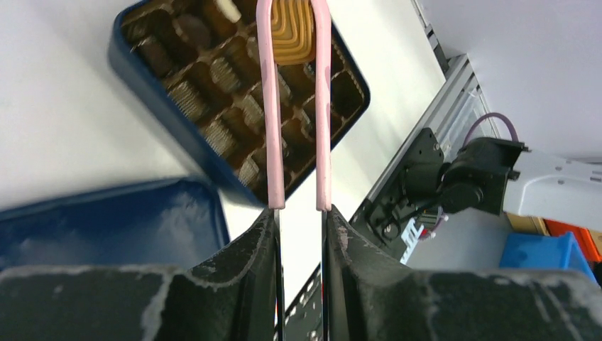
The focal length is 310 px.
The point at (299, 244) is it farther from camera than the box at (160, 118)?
yep
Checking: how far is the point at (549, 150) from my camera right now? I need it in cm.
62.8 cm
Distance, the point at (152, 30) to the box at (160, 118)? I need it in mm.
67 mm
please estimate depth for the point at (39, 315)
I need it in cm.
3.1 cm
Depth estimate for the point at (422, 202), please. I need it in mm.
425 mm
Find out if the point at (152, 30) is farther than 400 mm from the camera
nope
